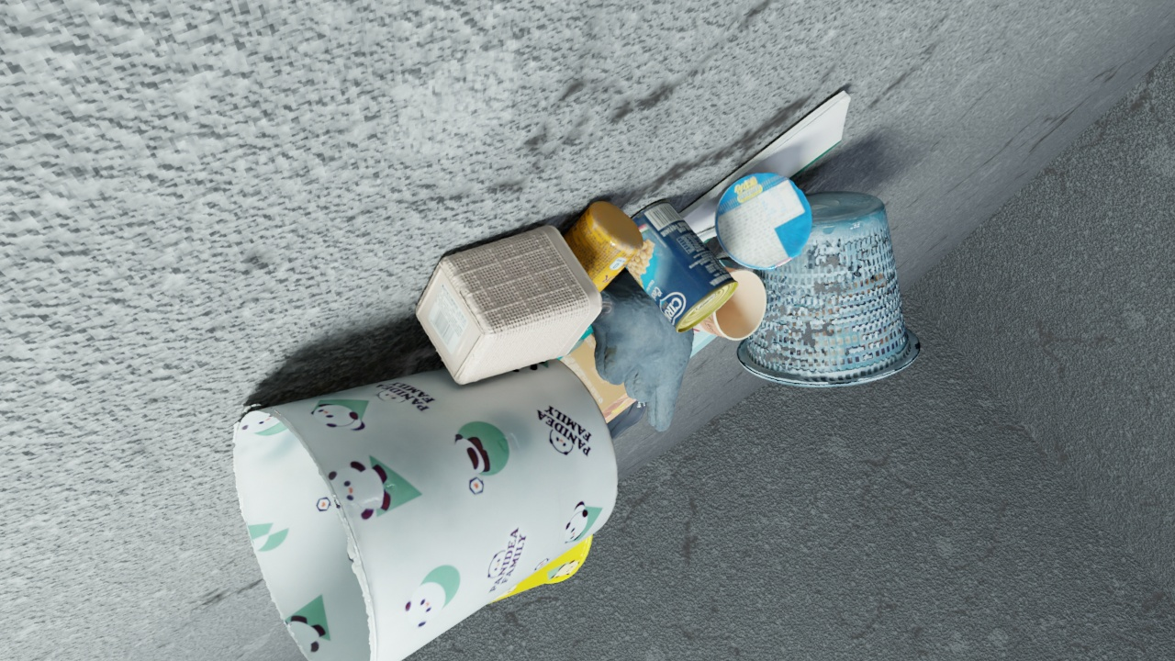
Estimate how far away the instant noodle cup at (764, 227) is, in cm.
90.4
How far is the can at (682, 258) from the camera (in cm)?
82.5
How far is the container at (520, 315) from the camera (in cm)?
67.7
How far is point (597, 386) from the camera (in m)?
1.062
